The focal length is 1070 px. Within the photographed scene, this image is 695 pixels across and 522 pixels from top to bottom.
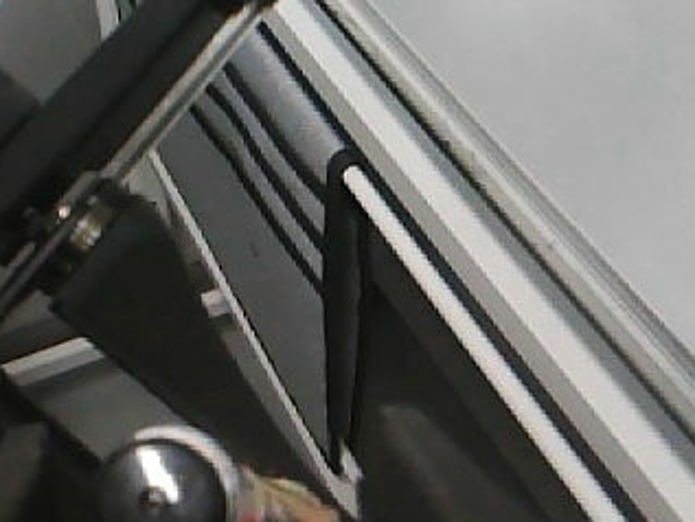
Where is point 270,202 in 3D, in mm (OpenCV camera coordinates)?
(-46, -35, 642)

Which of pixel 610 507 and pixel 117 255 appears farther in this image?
pixel 610 507

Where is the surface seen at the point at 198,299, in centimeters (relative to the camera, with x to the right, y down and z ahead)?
(-2.4, 0.6, 17.4)

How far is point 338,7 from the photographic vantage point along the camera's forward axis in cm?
44.0

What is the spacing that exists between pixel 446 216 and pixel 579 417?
0.091 metres

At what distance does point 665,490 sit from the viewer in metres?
0.351

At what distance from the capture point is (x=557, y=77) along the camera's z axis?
1.070ft

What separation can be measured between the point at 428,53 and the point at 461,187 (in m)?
0.054

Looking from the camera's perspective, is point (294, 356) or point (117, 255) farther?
point (294, 356)

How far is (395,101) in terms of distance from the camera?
0.466 metres

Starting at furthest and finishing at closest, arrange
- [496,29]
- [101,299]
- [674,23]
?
[496,29] > [674,23] > [101,299]

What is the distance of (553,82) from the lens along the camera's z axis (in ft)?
1.081

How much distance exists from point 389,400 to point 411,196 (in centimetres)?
20.6

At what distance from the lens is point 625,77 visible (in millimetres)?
297

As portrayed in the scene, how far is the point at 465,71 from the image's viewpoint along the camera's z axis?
0.374 metres

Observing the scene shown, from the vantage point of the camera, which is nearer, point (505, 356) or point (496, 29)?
point (496, 29)

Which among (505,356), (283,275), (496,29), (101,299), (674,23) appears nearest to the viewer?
(101,299)

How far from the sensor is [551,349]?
385 millimetres

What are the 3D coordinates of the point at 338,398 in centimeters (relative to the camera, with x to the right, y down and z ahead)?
(-0.6, 8.4, 66.7)

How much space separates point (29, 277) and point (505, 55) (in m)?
0.225

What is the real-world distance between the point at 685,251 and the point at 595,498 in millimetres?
141

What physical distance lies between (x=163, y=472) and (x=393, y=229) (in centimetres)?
39.8

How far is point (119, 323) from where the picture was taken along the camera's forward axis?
0.548 ft
